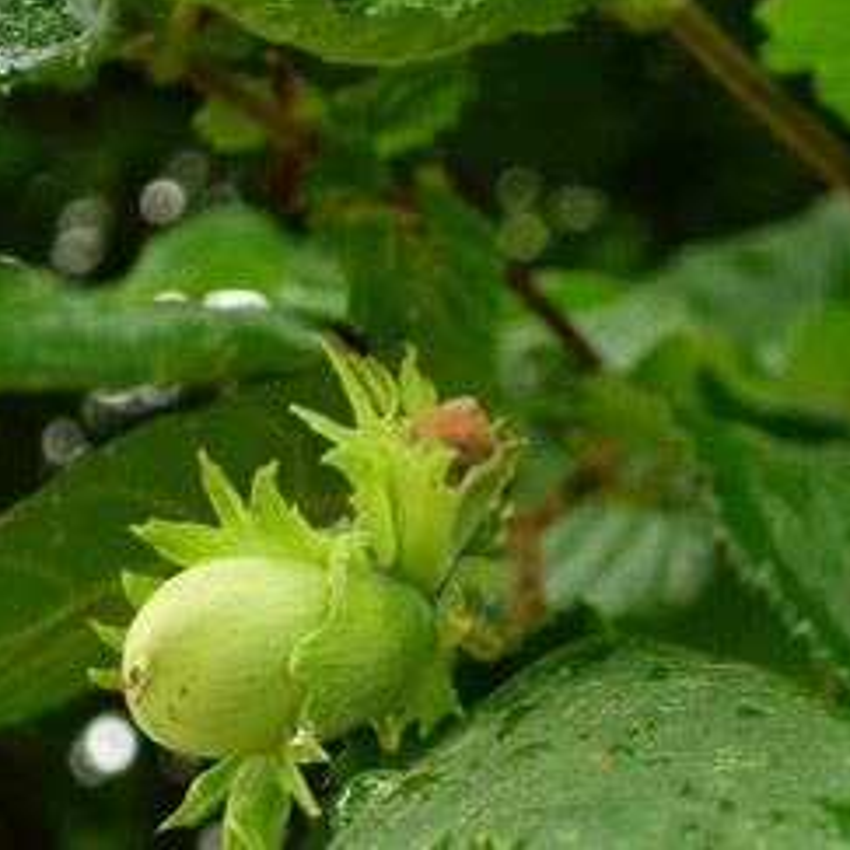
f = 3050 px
the thin twig at (313,148) depth ... 0.292 m
